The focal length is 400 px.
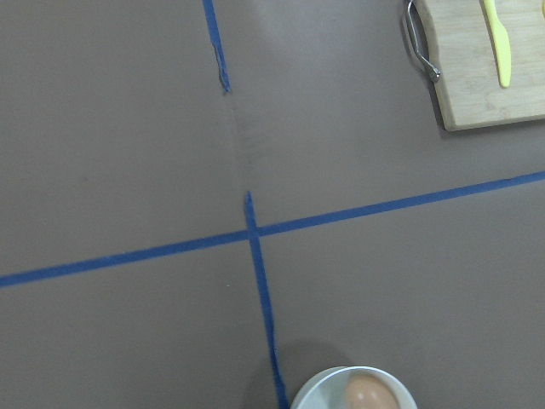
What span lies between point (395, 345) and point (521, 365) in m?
0.153

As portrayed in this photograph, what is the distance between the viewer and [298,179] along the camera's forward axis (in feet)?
1.326

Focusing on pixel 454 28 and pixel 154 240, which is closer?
pixel 154 240

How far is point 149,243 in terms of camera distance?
1.200ft

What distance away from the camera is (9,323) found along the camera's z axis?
0.333 metres

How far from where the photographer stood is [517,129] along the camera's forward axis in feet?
1.538

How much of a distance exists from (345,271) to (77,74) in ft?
1.054

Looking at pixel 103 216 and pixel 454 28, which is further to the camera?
pixel 454 28

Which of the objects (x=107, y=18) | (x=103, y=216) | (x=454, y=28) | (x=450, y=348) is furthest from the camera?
(x=454, y=28)

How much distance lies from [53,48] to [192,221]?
0.684 feet

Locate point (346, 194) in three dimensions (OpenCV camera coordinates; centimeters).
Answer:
(7.6, -1.3, 41.3)

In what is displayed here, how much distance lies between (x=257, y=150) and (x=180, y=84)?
9.9cm

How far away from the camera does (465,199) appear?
17.41 inches

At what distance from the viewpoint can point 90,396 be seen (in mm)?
339

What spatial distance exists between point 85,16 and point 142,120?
0.381ft

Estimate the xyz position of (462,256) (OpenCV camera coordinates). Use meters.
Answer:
(0.207, 0.055, 0.432)

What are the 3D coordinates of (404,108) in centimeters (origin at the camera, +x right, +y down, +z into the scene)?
(14.7, -10.9, 44.1)

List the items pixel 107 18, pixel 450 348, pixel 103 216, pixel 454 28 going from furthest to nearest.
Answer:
1. pixel 454 28
2. pixel 450 348
3. pixel 107 18
4. pixel 103 216

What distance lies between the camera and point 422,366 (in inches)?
15.98

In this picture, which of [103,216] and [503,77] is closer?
[103,216]

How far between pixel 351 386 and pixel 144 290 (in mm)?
208

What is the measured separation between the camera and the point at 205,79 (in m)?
0.398

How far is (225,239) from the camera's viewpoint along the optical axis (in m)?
0.381
